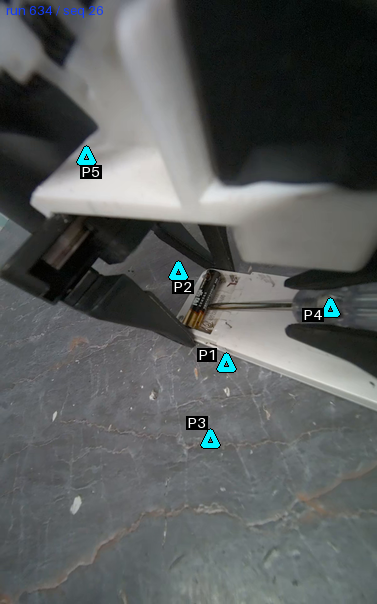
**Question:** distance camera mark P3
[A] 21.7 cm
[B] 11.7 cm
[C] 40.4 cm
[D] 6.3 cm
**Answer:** [B]

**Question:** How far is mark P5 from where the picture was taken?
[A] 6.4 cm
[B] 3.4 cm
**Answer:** [A]

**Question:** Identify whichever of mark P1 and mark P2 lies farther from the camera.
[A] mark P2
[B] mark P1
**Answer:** [A]

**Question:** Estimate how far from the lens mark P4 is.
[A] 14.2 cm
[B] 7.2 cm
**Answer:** [B]

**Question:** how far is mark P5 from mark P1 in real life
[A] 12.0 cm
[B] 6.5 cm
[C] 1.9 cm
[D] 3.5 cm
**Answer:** [A]

